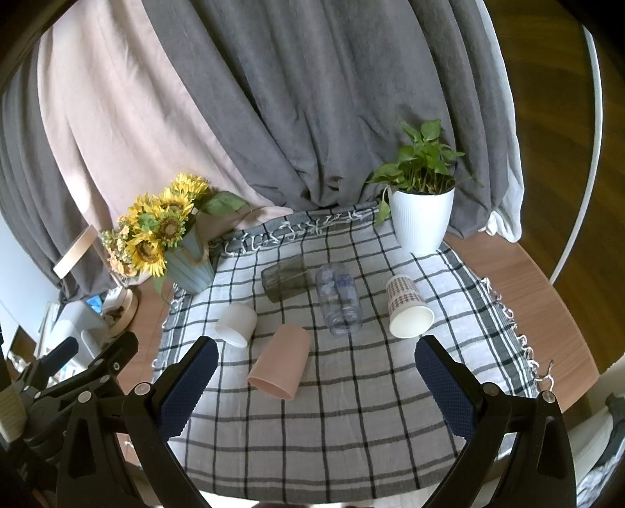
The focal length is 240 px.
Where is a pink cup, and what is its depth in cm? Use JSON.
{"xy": [276, 372], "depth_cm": 30.6}
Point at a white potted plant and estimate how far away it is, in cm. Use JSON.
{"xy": [417, 194], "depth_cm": 38.4}
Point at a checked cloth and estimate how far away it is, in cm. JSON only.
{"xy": [363, 429], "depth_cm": 27.6}
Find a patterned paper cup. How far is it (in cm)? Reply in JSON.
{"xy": [411, 314], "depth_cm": 33.6}
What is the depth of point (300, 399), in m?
0.331
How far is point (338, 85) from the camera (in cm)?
36.0
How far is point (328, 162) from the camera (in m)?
0.501
